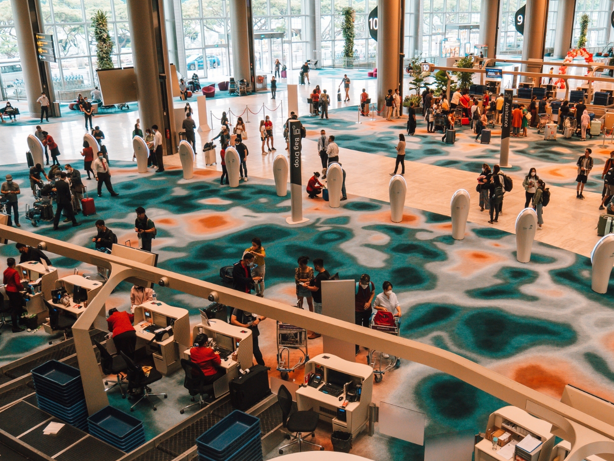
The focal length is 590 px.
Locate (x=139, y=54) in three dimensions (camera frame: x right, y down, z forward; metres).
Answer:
(-6.04, -6.41, 22.14)

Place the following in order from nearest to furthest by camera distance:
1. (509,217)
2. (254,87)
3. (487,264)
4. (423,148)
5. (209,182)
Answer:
(487,264), (509,217), (209,182), (423,148), (254,87)

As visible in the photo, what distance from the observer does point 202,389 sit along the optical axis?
8076 mm

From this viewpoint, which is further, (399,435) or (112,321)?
(112,321)

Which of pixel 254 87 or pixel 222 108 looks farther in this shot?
pixel 254 87

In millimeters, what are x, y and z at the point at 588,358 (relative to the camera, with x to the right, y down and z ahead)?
(4466, 2022, 9066)

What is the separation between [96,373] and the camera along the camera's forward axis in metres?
7.54

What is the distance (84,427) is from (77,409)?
28cm

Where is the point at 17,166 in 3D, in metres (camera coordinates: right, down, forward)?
(-10.15, -2.26, 21.91)

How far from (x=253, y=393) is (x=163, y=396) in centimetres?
156

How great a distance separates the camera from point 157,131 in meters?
21.5

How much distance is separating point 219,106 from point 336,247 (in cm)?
2381

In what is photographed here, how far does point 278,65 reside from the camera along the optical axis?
4564 centimetres

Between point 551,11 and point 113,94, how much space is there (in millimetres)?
61473

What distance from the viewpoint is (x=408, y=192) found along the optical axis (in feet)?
58.6

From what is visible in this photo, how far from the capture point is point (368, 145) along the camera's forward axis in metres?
24.5

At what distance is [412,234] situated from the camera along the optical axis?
14391 mm

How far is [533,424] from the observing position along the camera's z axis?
21.1 feet

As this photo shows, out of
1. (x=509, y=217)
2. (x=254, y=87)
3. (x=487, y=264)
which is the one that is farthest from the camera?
(x=254, y=87)

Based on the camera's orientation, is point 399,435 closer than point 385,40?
Yes

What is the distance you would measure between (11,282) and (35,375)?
2.90 metres

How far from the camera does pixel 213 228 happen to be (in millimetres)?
15259

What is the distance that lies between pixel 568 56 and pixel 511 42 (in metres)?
36.9
